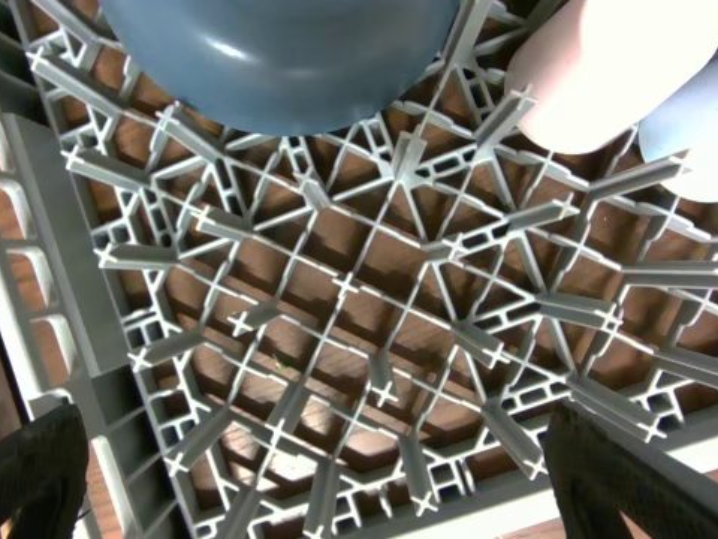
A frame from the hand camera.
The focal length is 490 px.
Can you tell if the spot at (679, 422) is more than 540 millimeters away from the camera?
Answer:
no
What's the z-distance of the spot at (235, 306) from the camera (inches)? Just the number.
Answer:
12.5
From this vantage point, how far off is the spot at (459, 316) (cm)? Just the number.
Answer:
31.1
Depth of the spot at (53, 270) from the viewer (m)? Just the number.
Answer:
0.259
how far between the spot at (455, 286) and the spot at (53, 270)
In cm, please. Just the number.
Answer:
23.8
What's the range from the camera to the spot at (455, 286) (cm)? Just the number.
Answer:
31.1
